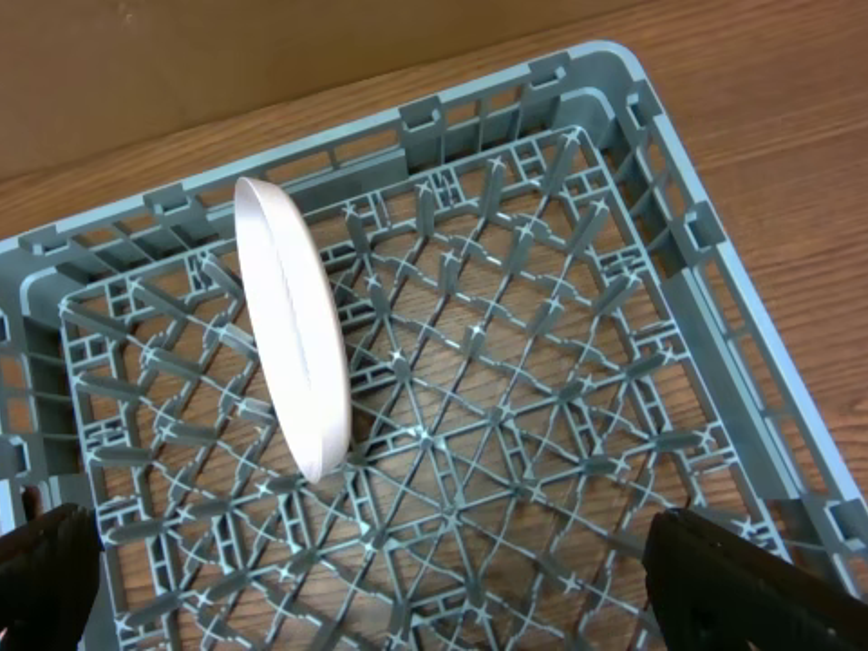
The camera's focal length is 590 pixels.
(1) Is the grey rack @ [583, 398] less than 50 cm from the gripper's fingertips? True or false?
Solution: true
